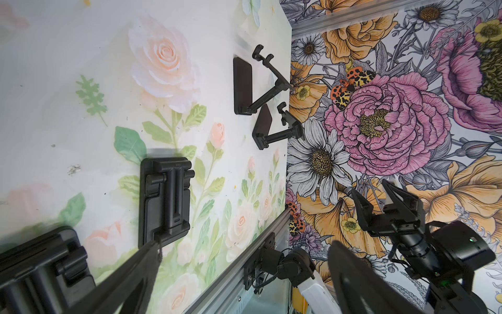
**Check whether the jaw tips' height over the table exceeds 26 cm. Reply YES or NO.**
NO

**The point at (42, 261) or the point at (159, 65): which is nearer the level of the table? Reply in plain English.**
It's the point at (159, 65).

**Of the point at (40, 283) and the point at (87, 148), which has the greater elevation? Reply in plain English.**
The point at (40, 283) is higher.

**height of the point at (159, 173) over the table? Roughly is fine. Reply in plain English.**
Its height is 2 cm.

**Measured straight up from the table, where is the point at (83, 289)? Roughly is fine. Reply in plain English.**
Its height is 3 cm.

